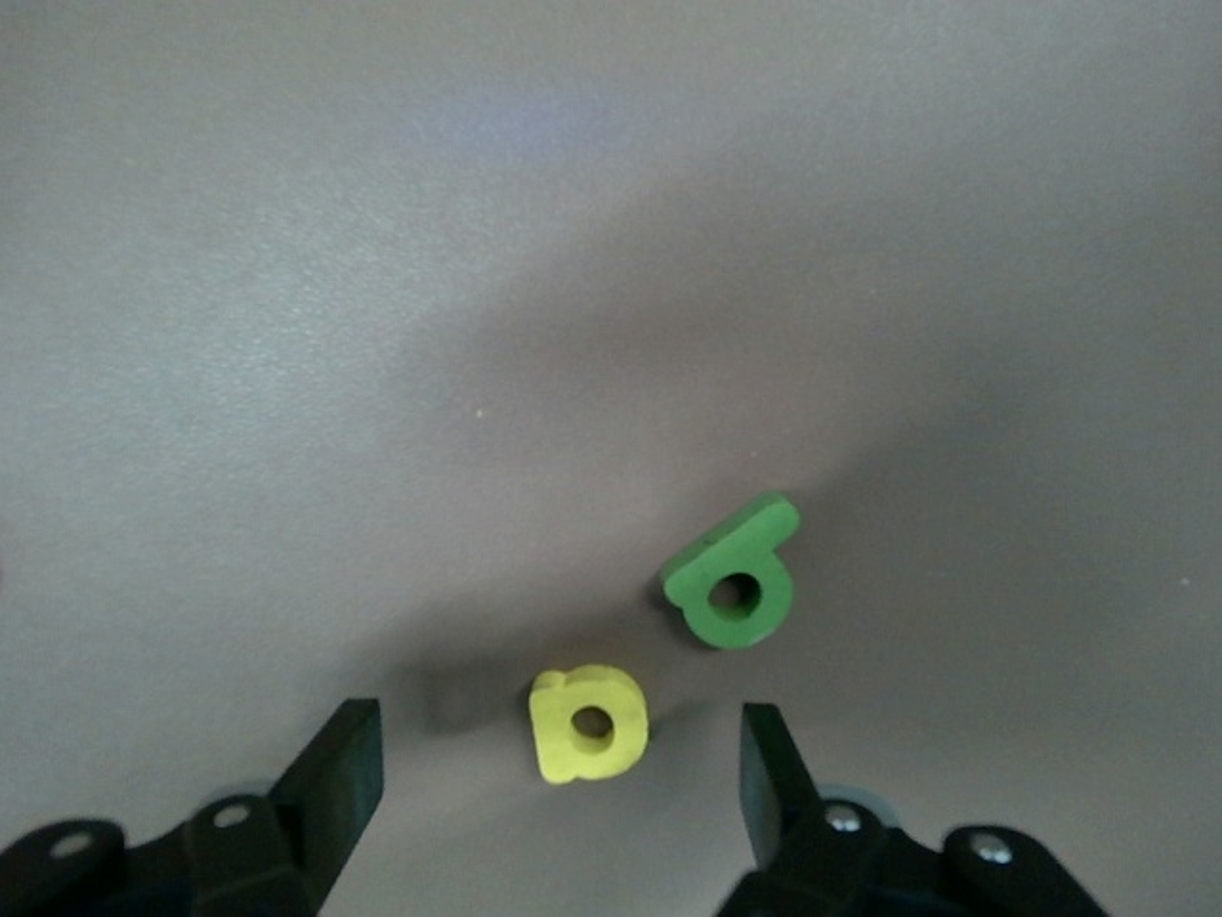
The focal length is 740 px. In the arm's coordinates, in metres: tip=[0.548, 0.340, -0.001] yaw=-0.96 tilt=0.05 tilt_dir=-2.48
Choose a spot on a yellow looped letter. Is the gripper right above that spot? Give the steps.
Yellow looped letter: pixel (589, 723)
Spot straight below the gripper: (567, 730)
Error right in the image ≈ 0.005 m
Error up in the image ≈ -0.001 m
Image right, in the arm's axes = (cos(yaw), sin(yaw)) = (cos(-0.96), sin(-0.96)) = (0.574, -0.819)
Image up, in the arm's axes = (-sin(yaw), cos(yaw)) = (0.819, 0.574)
Move = error right * image right + error up * image up = 0.005 * (0.574, -0.819) + (-0.001) * (0.819, 0.574) = (0.002, -0.005) m
Target = tip + move = (0.548, 0.340) + (0.002, -0.005) = (0.550, 0.335) m
Distance to move = sqrt(0.002^2 + (-0.005)^2) = 0.005 m
Lined up (within 0.02 m)? 0.005 < 0.02, so yes
